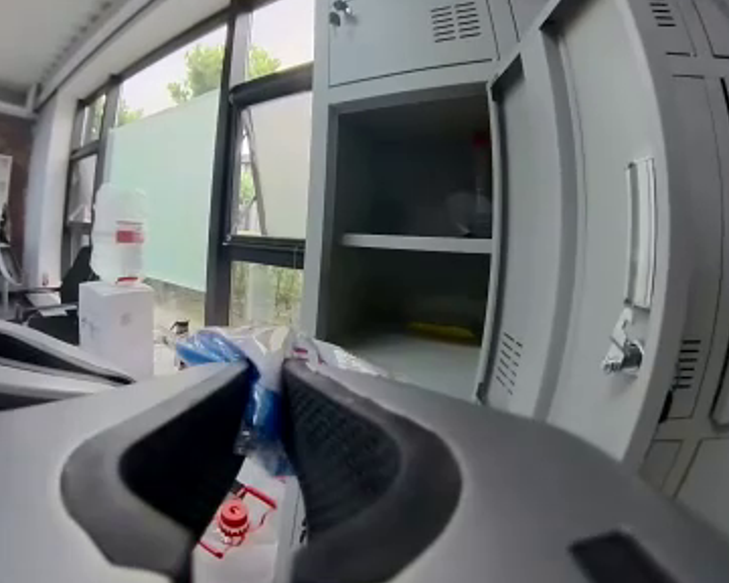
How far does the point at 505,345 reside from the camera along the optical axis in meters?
0.38

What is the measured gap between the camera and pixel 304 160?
1.35 m

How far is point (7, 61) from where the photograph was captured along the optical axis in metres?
1.17

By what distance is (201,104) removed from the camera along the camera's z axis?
1.43 m

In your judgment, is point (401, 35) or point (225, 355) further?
point (401, 35)

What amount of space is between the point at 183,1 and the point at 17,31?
2007 mm

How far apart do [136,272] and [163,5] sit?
5.645 ft

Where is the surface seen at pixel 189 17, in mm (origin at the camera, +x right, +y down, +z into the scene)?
(-1057, -1767, 1240)

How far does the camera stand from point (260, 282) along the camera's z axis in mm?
1558

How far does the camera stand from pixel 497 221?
1.241ft

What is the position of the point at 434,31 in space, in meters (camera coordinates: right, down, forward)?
(0.127, -0.361, 0.354)

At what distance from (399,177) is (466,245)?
402mm

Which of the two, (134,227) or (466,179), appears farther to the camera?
(134,227)

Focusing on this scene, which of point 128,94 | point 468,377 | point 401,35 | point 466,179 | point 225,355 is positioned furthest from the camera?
point 128,94

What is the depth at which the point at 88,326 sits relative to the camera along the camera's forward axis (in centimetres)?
110.6

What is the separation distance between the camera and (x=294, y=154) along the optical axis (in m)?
1.36

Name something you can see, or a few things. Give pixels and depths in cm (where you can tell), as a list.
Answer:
- packet (246, 496)
- open locker (406, 276): 82.8 cm

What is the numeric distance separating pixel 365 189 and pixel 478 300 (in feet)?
1.26
